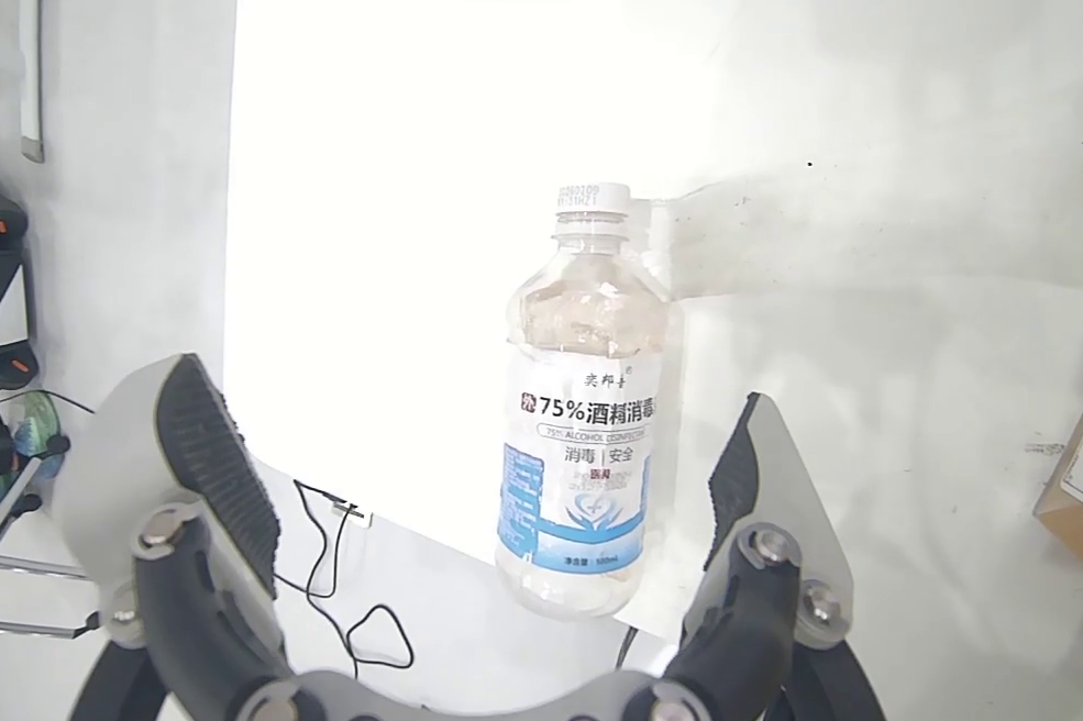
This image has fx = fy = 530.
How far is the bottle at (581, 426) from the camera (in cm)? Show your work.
Real span ≈ 17.3 cm
Endpoints: (571, 616), (594, 184)
Span in the image = √((594 - 571)² + (616 - 184)²) = 433 px
Depth = focal length · real span / span in the image = 530 · 17.3 / 433 = 21.2 cm
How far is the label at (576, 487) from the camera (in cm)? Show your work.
Real span ≈ 8.8 cm
Endpoints: (572, 571), (584, 355)
Span in the image = √((584 - 572)² + (571 - 355)²) = 216 px
Depth = focal length · real span / span in the image = 530 · 8.8 / 216 = 21.6 cm
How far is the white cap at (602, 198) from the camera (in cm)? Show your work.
Real span ≈ 2.7 cm
Endpoints: (558, 197), (629, 200)
Span in the image = √((629 - 558)² + (200 - 197)²) = 71 px
Depth = focal length · real span / span in the image = 530 · 2.7 / 71 = 20.2 cm
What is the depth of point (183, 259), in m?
1.220
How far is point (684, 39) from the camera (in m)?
0.213
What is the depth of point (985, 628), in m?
0.204
